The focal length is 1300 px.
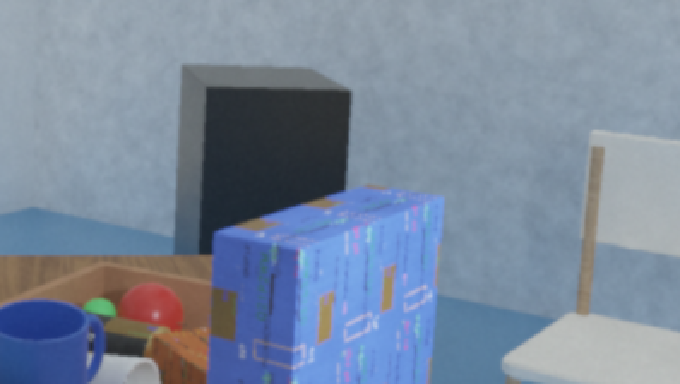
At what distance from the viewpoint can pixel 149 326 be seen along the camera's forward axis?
4.437 feet

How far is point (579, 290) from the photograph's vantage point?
2800 mm

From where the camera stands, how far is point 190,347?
4.141 feet

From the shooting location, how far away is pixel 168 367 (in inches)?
49.70

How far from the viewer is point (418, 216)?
0.88 meters

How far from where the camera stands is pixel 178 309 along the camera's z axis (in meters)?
1.46

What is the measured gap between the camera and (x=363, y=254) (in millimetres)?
813
